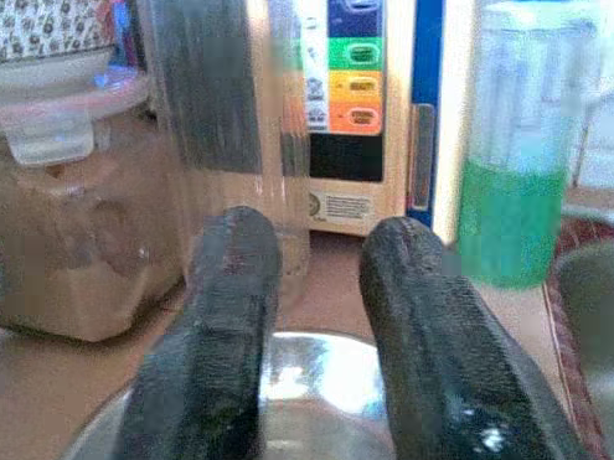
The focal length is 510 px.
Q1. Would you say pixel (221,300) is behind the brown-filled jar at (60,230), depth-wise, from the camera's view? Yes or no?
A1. No.

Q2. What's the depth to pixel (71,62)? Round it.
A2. Approx. 24 centimeters.

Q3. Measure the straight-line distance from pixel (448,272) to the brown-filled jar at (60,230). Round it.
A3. Approx. 22 centimeters.

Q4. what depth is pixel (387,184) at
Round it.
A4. Approx. 33 centimeters.

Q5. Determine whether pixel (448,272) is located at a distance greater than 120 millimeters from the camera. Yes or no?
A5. No.

